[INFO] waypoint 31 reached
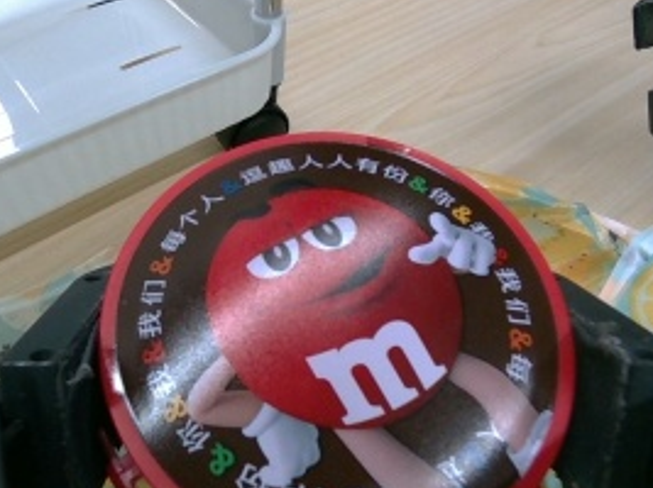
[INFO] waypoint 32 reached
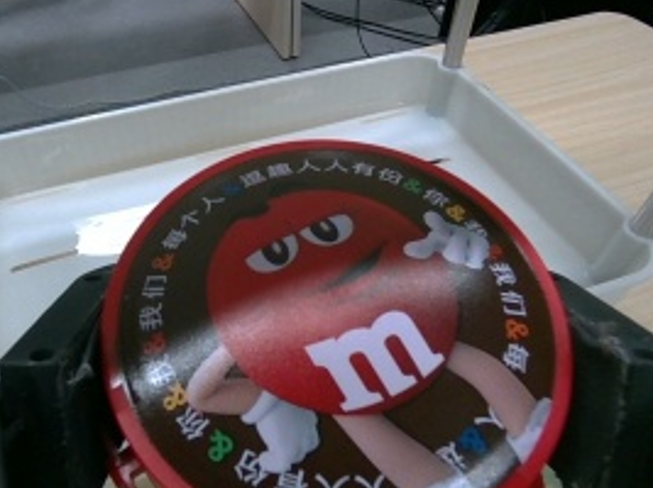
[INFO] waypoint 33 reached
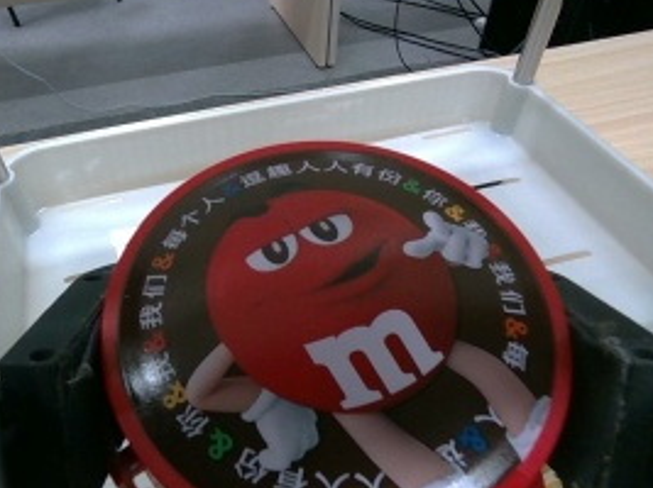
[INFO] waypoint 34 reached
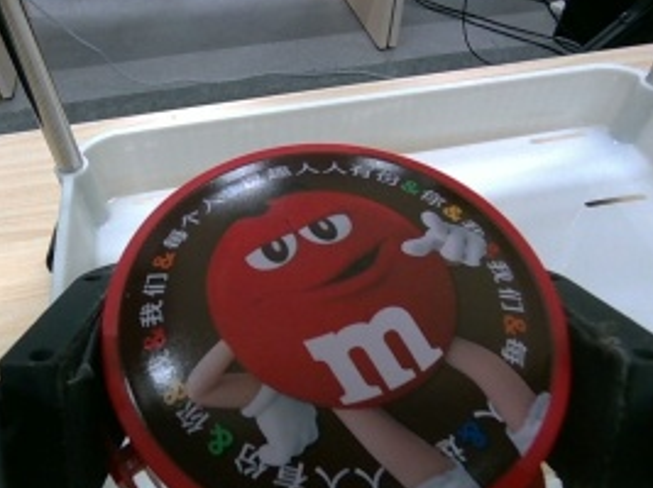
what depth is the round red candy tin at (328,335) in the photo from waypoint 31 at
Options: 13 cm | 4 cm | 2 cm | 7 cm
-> 7 cm
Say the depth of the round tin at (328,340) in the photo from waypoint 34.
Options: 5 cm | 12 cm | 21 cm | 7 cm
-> 7 cm
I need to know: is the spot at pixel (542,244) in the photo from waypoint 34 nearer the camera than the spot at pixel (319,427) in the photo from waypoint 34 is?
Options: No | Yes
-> No
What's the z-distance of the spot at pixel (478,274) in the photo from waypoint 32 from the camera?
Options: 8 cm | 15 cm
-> 8 cm
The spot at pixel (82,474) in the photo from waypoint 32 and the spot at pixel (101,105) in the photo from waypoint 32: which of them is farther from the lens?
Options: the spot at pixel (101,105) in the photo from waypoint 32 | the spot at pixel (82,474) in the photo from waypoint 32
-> the spot at pixel (101,105) in the photo from waypoint 32
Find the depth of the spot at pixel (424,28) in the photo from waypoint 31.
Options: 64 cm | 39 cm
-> 39 cm
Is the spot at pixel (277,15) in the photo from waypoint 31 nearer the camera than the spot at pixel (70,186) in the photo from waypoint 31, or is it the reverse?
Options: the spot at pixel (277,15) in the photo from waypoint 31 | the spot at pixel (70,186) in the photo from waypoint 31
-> the spot at pixel (70,186) in the photo from waypoint 31
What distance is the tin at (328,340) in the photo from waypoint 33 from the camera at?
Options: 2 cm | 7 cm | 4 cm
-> 7 cm
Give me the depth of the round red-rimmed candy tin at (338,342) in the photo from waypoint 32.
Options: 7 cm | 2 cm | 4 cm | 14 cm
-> 7 cm
